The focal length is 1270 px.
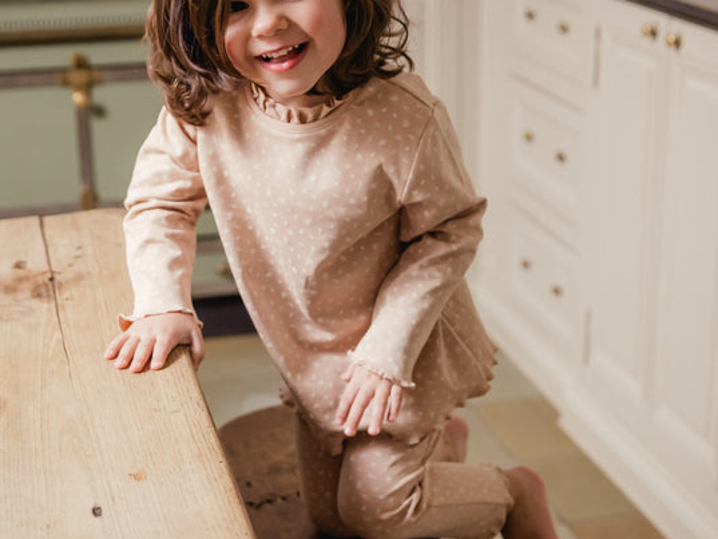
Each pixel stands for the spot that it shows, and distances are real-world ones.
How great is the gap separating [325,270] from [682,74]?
39.9 inches

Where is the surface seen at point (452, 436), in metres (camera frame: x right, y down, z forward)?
(0.14, 0.25, 1.87)

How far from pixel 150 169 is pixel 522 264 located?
5.59ft

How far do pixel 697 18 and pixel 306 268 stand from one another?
1005 millimetres

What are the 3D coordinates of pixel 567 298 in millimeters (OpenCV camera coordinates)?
(473, 67, 2903)

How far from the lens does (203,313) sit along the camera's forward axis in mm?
3438

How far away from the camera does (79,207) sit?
3.31 meters

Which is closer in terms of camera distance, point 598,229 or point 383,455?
point 383,455

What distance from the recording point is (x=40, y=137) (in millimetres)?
3213

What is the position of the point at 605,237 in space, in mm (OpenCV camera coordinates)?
(508, -66, 2650)

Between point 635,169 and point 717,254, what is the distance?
33 cm

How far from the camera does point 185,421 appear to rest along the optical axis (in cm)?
117

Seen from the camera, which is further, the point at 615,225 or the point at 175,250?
the point at 615,225

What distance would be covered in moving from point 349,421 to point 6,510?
0.52 meters

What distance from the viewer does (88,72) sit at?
3193 mm

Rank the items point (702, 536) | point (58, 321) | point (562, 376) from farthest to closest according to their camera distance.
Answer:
point (562, 376)
point (702, 536)
point (58, 321)

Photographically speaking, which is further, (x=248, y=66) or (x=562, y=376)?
(x=562, y=376)

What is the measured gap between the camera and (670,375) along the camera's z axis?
2432 millimetres

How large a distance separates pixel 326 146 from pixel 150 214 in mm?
246

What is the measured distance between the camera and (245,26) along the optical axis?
1.37m

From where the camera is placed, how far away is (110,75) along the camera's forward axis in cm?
321

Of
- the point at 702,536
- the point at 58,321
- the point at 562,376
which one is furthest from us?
the point at 562,376

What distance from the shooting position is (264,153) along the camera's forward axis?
59.3 inches
